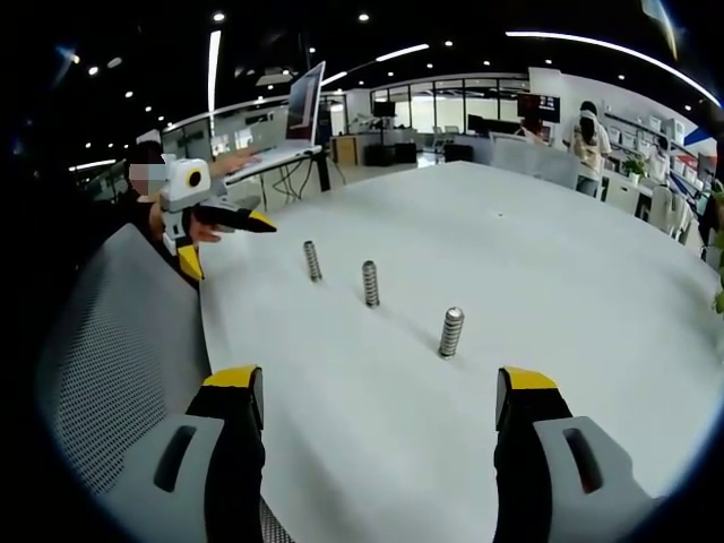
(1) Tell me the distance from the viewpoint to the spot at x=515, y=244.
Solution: about 14.7 inches
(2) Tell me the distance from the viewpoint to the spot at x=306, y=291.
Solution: about 12.4 inches
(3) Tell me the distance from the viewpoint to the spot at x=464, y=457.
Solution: about 5.0 inches
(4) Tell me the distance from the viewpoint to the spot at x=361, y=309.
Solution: about 11.0 inches
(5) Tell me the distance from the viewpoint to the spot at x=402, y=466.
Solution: about 5.1 inches
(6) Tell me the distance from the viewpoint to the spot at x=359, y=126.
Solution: about 206.8 inches
